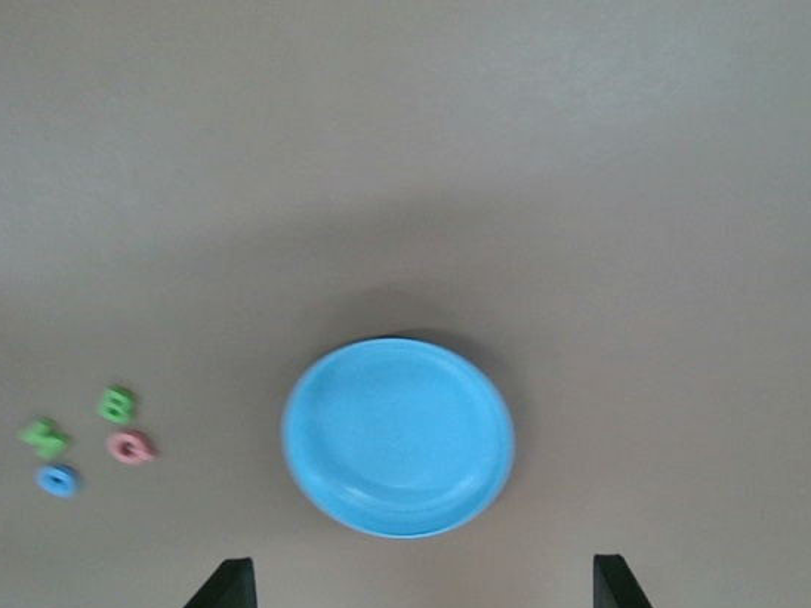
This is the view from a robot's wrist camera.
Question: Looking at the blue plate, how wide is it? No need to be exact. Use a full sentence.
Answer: Side to side, the width of the blue plate is about 20 cm.

